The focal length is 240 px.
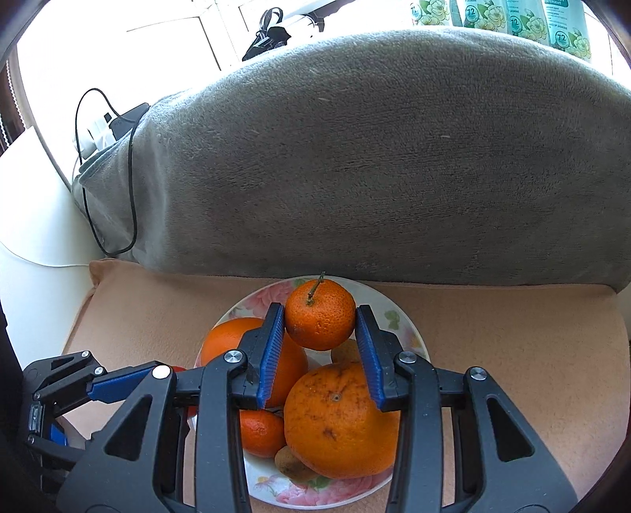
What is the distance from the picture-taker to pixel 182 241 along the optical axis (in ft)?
0.63

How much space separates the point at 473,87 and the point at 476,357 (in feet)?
0.55

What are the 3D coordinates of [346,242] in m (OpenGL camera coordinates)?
(0.019, 0.004, -0.159)

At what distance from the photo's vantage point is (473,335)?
146 mm

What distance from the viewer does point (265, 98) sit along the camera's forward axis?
0.10m

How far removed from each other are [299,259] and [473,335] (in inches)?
5.83

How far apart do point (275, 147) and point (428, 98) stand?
76 millimetres

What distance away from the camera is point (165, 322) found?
0.25 metres

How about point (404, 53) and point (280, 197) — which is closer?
point (404, 53)

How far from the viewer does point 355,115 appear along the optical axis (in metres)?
0.09

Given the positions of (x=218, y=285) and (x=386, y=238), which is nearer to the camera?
(x=386, y=238)

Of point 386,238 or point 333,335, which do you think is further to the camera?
point 386,238

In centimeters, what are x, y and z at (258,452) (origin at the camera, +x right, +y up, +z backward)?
(-3.7, -13.0, -11.1)

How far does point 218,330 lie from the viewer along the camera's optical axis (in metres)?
0.15

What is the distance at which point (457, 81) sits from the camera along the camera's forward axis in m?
0.07

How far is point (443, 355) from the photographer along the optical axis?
14.7 centimetres

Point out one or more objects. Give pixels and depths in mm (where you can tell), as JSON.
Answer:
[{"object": "floral white plate", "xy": [398, 312], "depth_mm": 155}, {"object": "small mandarin", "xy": [260, 434], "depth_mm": 114}, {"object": "stemmed mandarin", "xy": [320, 316], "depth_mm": 105}, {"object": "brownish kiwi", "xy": [292, 468]}, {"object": "grey blanket-covered cushion", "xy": [375, 158], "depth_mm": 108}]

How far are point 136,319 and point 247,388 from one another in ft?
1.03
